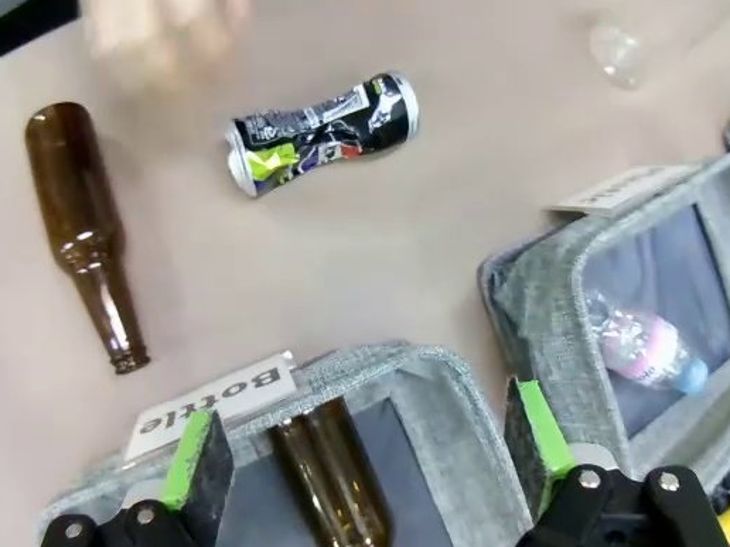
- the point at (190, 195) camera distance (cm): 35.8
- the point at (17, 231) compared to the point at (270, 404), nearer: point at (270, 404)
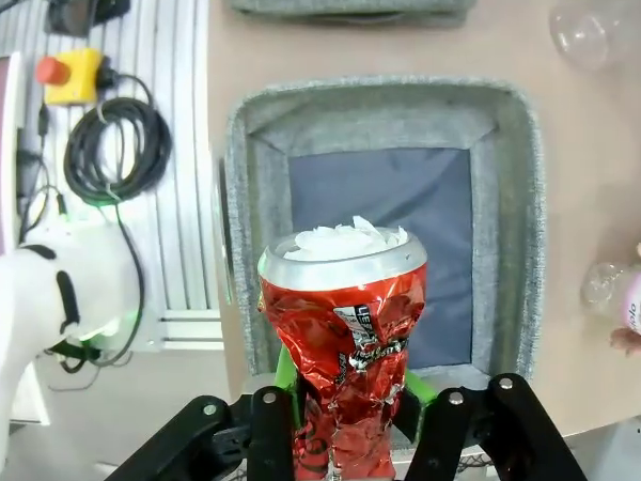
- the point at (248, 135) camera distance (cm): 28.8
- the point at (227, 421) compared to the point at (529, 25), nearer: point at (227, 421)
